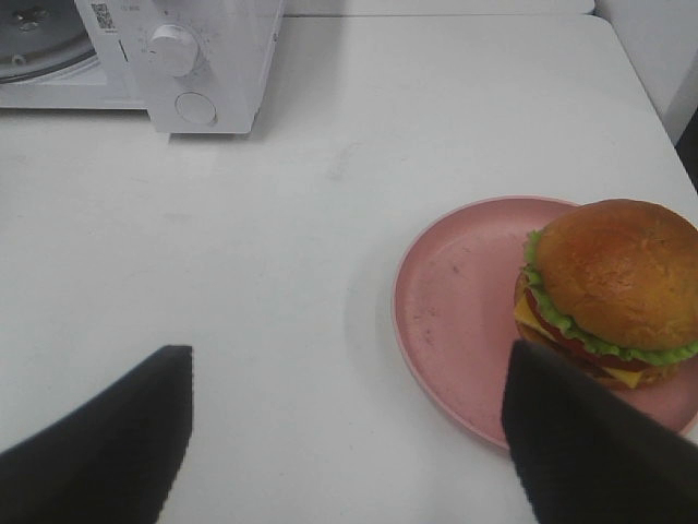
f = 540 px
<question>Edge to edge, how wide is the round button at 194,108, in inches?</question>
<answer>1.4 inches</answer>
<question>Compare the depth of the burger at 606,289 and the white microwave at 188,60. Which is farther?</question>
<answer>the white microwave</answer>
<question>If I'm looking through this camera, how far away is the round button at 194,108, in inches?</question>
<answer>19.6 inches</answer>
